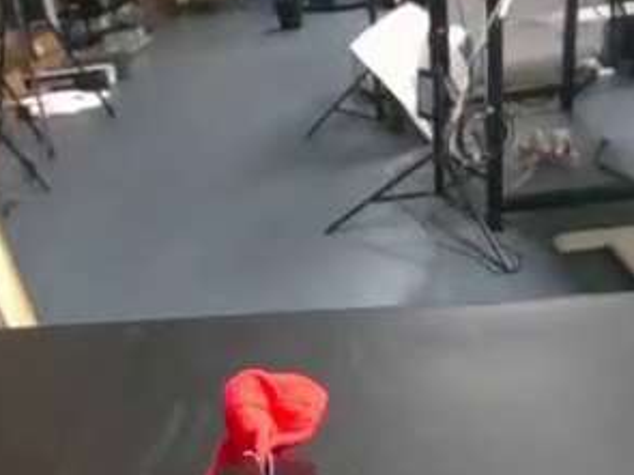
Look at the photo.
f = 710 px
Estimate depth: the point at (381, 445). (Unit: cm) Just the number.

34.2

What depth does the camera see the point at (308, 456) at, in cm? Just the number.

33.9

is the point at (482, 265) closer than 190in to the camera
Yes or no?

Yes

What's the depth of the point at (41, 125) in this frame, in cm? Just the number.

397.7

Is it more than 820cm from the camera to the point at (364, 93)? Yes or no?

No

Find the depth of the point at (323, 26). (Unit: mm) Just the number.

5322

